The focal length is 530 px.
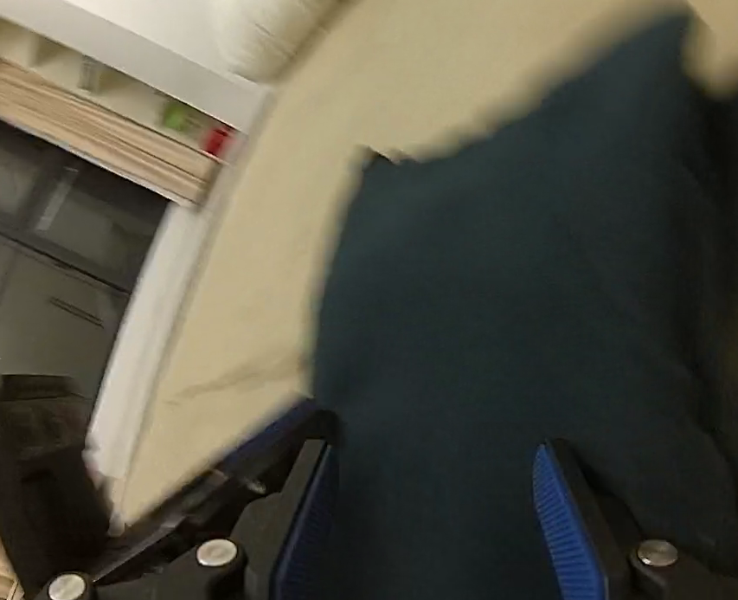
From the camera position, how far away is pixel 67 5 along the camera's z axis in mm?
1744

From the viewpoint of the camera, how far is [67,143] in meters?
2.28

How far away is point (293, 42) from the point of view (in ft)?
4.07

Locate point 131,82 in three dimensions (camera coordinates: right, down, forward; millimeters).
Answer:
(-1199, -1067, 2305)

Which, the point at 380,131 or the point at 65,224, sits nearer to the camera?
the point at 380,131

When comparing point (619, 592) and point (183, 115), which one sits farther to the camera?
point (183, 115)

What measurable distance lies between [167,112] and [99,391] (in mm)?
1435

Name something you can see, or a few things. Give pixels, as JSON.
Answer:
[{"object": "garment", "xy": [518, 278]}]

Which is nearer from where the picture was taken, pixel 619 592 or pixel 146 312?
pixel 619 592

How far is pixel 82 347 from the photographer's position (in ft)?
8.06

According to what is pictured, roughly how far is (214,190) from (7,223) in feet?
3.80

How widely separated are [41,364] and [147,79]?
148.5 centimetres

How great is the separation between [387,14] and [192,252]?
6.340 ft

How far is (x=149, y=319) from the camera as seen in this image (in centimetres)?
244.8

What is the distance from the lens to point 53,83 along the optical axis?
2.19 meters

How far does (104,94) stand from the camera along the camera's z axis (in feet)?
7.56

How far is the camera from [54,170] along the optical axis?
239.9 cm

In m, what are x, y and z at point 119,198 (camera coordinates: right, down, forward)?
(-1.327, -0.534, 2.571)
